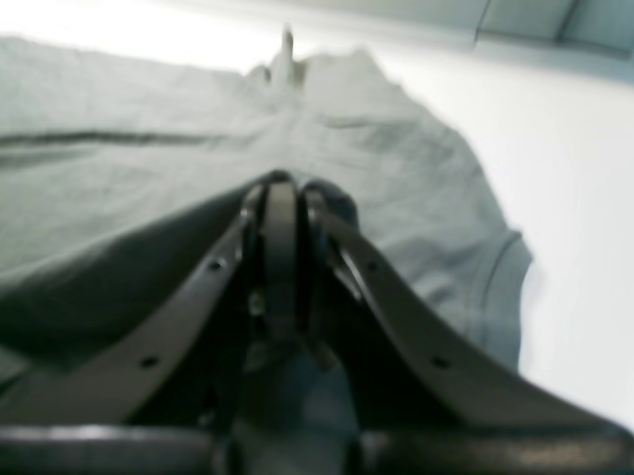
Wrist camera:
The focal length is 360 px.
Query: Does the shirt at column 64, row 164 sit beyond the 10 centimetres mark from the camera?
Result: yes
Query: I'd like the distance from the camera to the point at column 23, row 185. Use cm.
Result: 25.2
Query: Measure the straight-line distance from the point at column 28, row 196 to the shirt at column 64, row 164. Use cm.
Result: 3.8
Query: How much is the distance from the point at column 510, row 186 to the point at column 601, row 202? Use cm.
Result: 7.5
